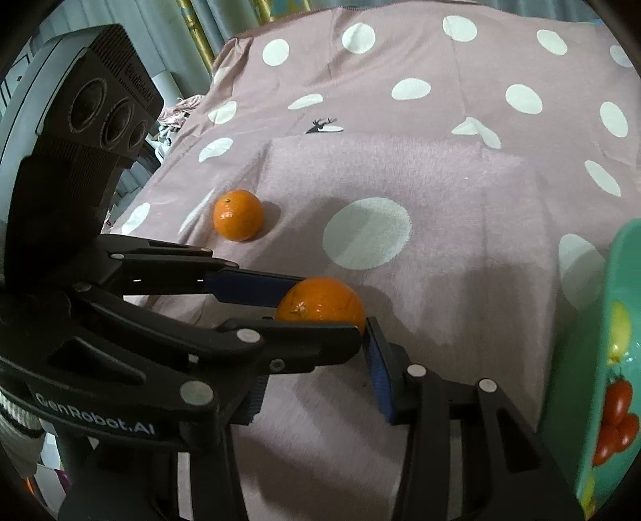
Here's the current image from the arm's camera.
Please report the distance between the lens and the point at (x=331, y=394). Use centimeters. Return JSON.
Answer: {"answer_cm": 12.4}
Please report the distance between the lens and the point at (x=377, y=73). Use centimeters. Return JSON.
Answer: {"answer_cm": 35.1}
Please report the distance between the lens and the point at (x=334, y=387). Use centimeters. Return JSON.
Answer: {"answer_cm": 12.6}
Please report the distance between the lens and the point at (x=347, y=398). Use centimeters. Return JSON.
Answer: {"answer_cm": 12.0}
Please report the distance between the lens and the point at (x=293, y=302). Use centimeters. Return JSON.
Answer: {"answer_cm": 10.8}
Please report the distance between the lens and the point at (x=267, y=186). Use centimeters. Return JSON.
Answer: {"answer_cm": 24.7}
